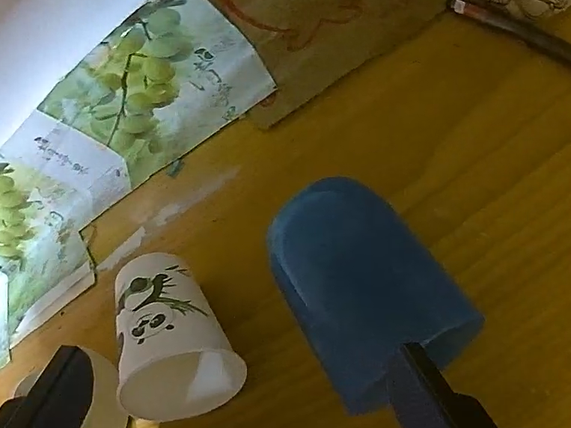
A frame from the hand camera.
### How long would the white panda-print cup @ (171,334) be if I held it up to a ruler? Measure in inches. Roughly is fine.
4

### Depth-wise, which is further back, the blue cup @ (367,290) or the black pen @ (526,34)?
black pen

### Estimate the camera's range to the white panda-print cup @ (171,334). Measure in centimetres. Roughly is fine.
23

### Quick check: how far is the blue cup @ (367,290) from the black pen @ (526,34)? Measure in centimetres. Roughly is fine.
19

